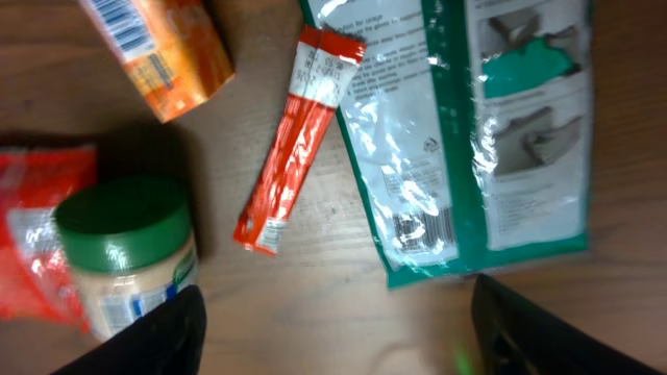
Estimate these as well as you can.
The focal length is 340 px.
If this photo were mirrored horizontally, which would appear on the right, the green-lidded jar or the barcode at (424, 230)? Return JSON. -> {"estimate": "the green-lidded jar"}
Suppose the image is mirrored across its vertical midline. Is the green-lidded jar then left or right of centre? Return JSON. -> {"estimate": "right"}
